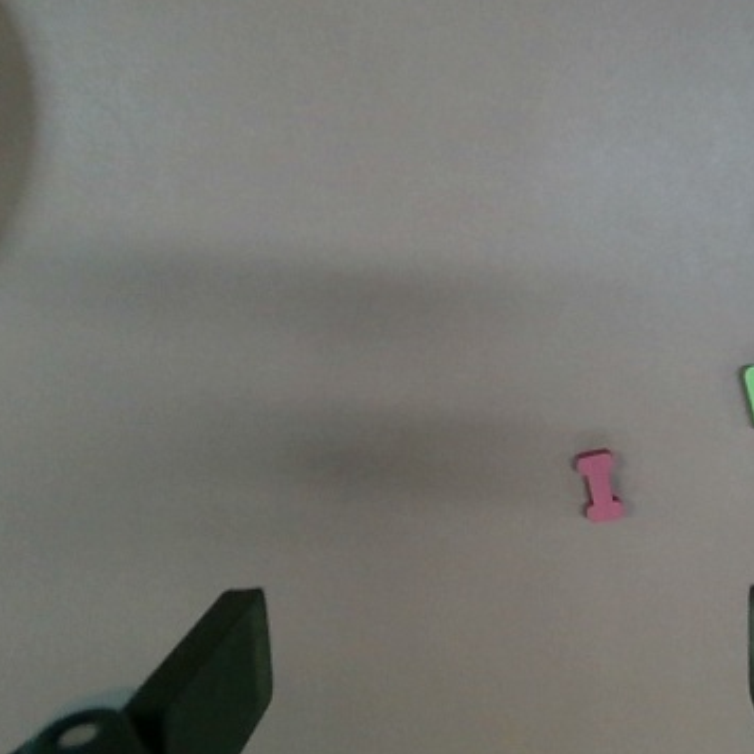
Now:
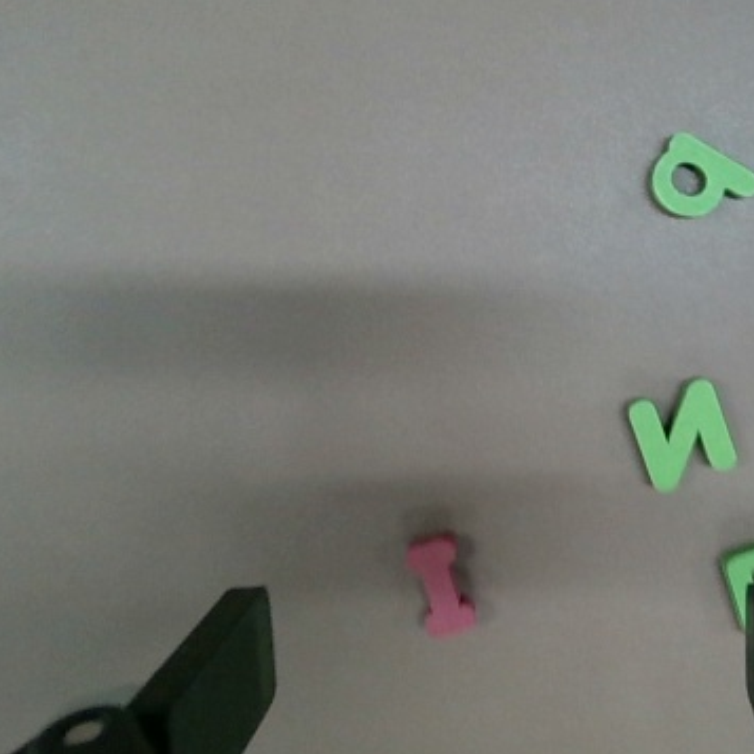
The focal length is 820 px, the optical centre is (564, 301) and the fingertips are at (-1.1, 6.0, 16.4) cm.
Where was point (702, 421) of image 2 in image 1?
out of view
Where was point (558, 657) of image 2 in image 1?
[678, 546]
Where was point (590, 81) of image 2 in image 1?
[734, 135]
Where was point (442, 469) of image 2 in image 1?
[605, 404]
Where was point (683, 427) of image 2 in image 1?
out of view
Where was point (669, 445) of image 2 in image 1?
out of view
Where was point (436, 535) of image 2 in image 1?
[597, 450]
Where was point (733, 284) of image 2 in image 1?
out of view
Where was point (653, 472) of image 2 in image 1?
out of view
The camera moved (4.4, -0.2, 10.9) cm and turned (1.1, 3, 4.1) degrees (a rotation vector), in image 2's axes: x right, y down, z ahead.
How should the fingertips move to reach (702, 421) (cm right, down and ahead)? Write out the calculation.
Same point in image 1: out of view, so can't triangulate
Estimated depth ≈ 26.9 cm
Right of the camera = (x - centre x) · depth / focal length = (702 - 564) · 26.9 / 820 = 4.5 cm
Down from the camera = (y - centre y) · depth / focal length = (421 - 301) · 26.9 / 820 = 3.9 cm
Offset = (right, down, depth) - fingertips = (4.5, 3.9, 26.9) - (-1.1, 6.0, 16.4) = (5.6, -2.1, 10.5) cm
Between the fingers? no
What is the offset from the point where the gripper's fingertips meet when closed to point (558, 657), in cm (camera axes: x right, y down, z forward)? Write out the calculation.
Same point in image 1: (678, 546)
Lens distortion: small
Without the rotation = (678, 546) rotated by (-1.1, -3, -4.1) degrees = (653, 554)
Shift in y = 554 - 657 = -103 px
Pixels from centre = 554 - 301 = 253 px
Depth = (focal length · move down - pixels from centre · move ahead) / shift = (820 · (-0.2) - 253 · 10.9) / (-103) = (-164 - 2757.7) / (-103) = -2921.7 / (-103) = 28.4 cm
Right of the camera = (x - centre x) · depth / focal length = (558 - 564) · 28.4 / 820 = -0.2 cm
Down from the camera = (y - centre y) · depth / focal length = (657 - 301) · 28.4 / 820 = 12.3 cm
Offset = (right, down, depth) - fingertips = (-0.2, 12.3, 28.4) - (-1.1, 6.0, 16.4) = (0.9, 6.3, 12.0) cm
Between the fingers? no
